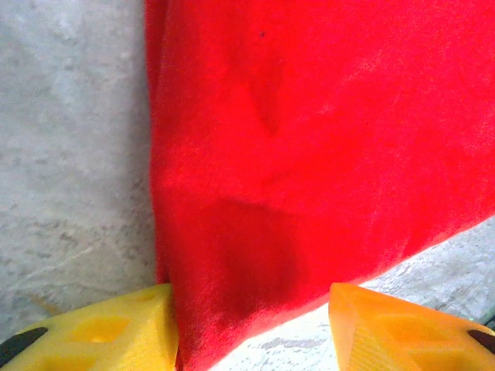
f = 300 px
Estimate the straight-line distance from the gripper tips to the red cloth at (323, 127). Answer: ~2.3 in.
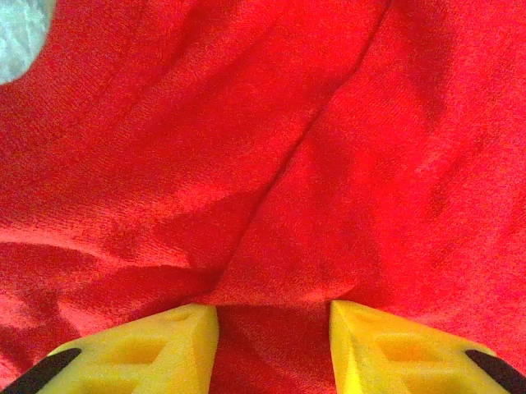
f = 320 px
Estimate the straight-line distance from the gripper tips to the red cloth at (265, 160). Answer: ~1.8 in.
